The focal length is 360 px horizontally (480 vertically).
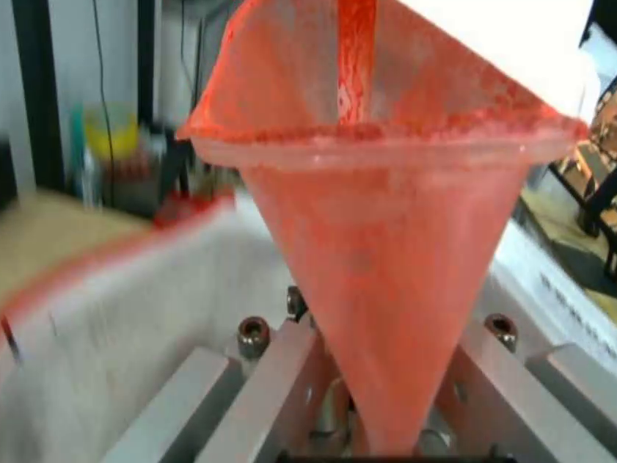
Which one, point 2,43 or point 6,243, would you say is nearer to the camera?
point 6,243

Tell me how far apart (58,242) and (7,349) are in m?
0.48

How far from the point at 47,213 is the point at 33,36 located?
0.882ft

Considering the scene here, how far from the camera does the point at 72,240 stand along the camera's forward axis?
0.59 m

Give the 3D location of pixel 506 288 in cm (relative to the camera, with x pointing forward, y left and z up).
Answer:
(27.2, -15.3, -3.3)

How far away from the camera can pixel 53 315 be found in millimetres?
194

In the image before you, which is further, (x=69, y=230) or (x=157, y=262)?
(x=69, y=230)

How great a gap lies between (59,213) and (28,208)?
1.89 inches

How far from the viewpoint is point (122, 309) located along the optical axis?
22.4cm

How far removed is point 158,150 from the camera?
1.05 metres

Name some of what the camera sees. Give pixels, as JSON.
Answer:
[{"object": "cup", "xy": [384, 253]}]

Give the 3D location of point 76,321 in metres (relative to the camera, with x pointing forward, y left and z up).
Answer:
(0.205, 0.131, -0.038)

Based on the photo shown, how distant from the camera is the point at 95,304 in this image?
0.21 metres

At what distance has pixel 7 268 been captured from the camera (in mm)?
523

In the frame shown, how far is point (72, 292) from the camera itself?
0.20 meters

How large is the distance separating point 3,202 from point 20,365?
0.56 m

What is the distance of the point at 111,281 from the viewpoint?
0.707 feet

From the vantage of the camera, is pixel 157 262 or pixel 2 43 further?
pixel 2 43
